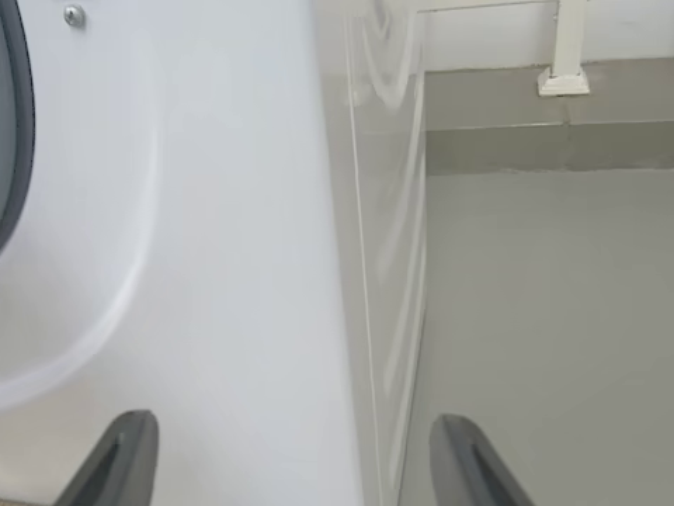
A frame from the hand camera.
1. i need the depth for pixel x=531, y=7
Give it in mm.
1077 mm.
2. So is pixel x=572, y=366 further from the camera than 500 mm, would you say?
Yes.
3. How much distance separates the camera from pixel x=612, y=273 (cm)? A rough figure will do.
81 cm.
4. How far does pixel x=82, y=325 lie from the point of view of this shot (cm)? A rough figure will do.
36 cm.
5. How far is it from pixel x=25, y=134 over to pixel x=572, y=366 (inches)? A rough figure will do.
22 in.
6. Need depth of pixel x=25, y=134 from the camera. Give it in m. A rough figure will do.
0.31 m.
